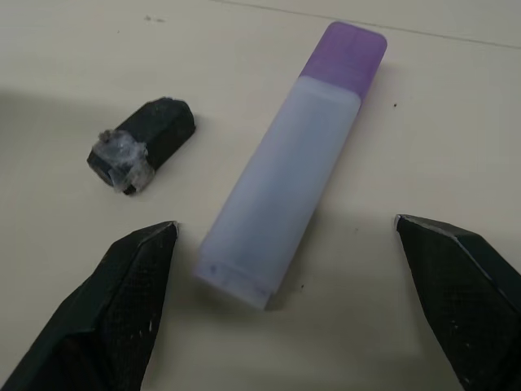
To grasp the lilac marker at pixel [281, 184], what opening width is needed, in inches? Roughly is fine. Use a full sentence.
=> The width across the lilac marker at pixel [281, 184] works out to 1 inch.
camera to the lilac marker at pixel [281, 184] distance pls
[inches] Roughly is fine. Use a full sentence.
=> The camera sees the lilac marker at pixel [281, 184] at a depth of 4 inches.
